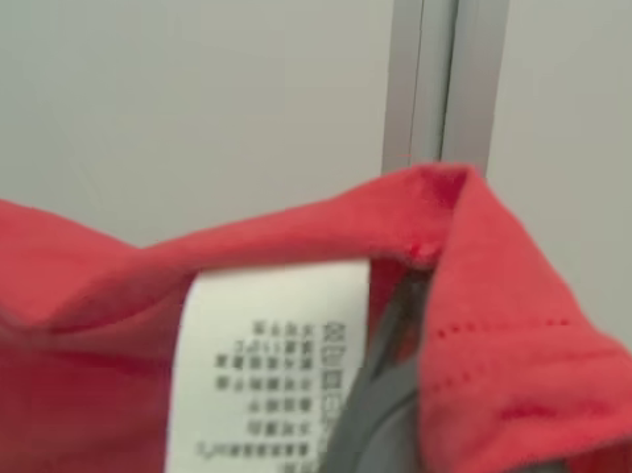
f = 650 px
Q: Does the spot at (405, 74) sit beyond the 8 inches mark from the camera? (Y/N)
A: Y
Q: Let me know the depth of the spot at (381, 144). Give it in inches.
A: That's 16.4 inches.
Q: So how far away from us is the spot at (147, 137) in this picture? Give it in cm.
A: 47.7 centimeters, roughly.
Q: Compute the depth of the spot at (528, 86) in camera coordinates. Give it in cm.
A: About 36.5 centimeters from the camera.
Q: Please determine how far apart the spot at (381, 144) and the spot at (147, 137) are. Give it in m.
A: Approximately 0.168 meters.
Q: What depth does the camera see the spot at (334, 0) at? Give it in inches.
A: 16.0 inches from the camera.
